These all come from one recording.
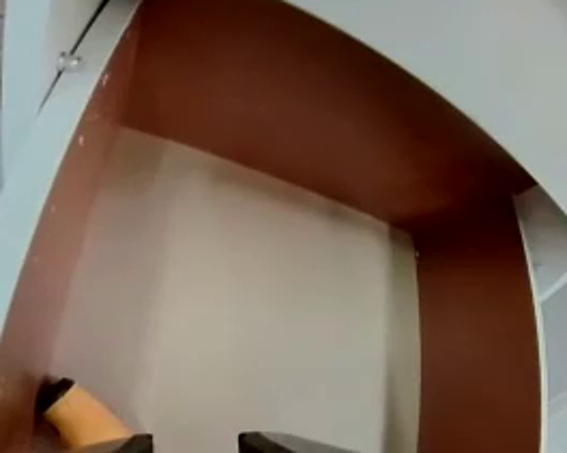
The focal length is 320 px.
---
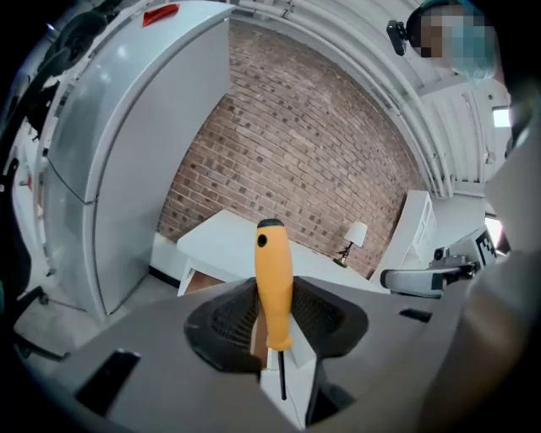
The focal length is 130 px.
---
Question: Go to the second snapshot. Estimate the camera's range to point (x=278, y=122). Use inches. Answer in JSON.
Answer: {"estimate_in": 31.3}

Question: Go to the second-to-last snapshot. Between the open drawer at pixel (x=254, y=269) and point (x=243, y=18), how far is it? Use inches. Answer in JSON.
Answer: {"estimate_in": 5.8}

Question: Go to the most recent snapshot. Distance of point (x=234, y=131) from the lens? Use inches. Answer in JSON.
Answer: {"estimate_in": 29.6}

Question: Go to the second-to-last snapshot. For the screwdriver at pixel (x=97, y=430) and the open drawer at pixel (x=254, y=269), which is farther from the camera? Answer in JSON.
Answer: {"estimate": "open drawer"}

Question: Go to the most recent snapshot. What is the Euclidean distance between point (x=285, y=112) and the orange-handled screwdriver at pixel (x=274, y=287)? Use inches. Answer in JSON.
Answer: {"estimate_in": 42.5}

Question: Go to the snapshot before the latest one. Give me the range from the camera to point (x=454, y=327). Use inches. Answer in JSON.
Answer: {"estimate_in": 9.9}

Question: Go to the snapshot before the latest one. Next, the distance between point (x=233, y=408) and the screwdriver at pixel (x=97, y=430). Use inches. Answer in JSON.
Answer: {"estimate_in": 3.2}

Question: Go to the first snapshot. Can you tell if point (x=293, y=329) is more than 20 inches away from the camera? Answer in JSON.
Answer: {"estimate": false}

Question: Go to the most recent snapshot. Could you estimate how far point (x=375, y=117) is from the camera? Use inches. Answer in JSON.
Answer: {"estimate_in": 37.2}

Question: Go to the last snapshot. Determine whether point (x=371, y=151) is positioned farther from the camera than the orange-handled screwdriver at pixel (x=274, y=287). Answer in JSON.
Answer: {"estimate": true}

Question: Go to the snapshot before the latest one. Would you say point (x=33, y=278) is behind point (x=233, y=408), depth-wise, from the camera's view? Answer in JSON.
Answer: {"estimate": false}

